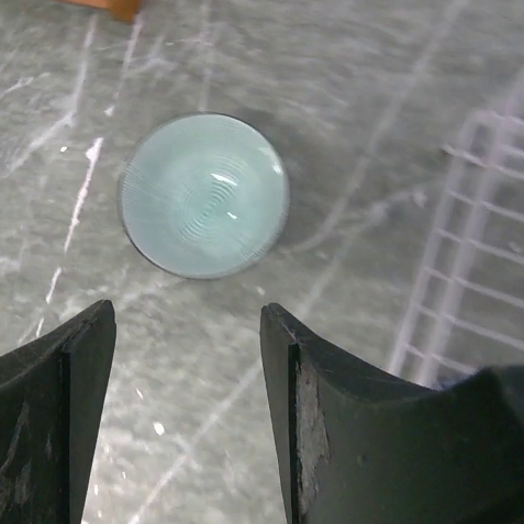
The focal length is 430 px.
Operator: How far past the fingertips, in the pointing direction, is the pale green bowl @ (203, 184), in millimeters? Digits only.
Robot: 170
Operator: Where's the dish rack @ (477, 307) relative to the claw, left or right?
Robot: right
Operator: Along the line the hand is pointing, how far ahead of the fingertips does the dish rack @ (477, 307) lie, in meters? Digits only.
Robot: 0.092
